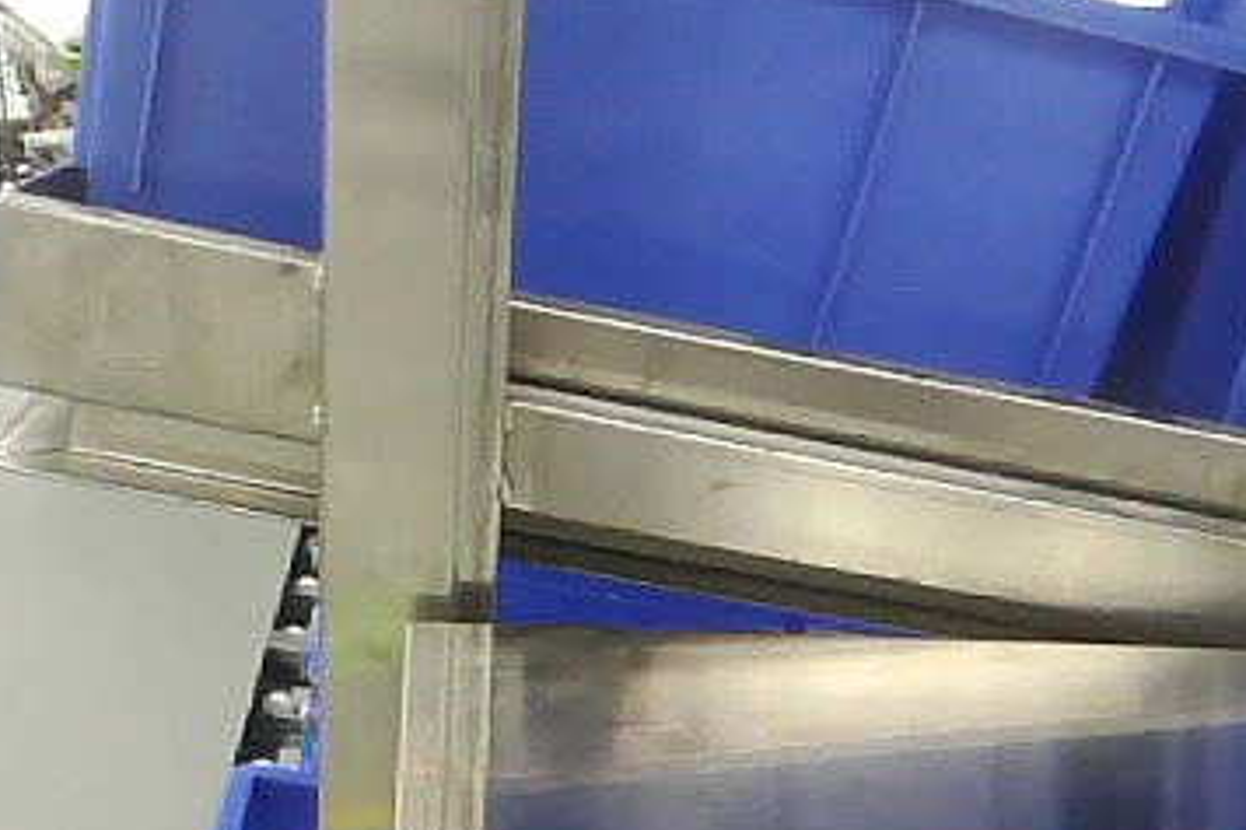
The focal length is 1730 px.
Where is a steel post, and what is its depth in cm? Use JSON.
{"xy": [411, 334], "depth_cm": 56.2}
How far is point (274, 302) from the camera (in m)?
0.604
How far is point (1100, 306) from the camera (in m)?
0.705
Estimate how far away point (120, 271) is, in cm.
60.7
